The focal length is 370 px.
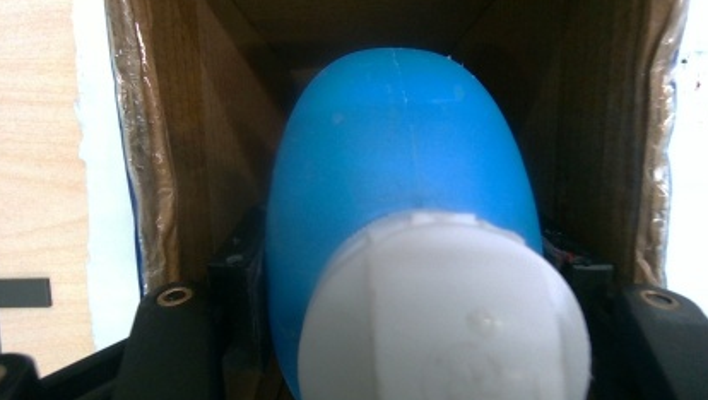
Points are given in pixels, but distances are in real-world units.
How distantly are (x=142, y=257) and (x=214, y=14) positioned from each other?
7.2cm

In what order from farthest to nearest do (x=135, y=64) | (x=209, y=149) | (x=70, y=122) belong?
(x=70, y=122) → (x=209, y=149) → (x=135, y=64)

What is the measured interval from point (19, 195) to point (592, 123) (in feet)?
1.067

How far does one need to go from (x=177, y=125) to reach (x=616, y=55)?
0.090m

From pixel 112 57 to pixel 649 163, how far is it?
3.90 inches

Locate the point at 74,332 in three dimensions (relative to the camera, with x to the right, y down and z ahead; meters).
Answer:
(-0.197, 0.094, 0.260)

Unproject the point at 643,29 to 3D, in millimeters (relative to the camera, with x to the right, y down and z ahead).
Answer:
(51, -30, 64)

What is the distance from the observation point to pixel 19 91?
9.49 inches

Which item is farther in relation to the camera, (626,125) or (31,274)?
(31,274)

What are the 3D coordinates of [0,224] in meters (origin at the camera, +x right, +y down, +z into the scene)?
(-0.240, 0.017, 0.251)

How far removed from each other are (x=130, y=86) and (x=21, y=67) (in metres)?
0.255

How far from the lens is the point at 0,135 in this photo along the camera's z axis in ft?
0.803

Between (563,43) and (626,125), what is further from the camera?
(563,43)

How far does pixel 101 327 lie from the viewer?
0.247 metres

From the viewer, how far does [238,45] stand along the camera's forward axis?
122mm

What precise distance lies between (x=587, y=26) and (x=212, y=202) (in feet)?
0.305

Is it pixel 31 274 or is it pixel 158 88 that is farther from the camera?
pixel 31 274

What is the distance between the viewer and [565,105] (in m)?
0.095

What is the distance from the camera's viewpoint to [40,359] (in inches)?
10.38

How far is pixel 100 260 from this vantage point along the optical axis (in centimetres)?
24.4

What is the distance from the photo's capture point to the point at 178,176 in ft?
0.249

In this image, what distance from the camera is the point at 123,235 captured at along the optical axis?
0.239 metres

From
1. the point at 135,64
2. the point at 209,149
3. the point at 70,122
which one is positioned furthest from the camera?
the point at 70,122
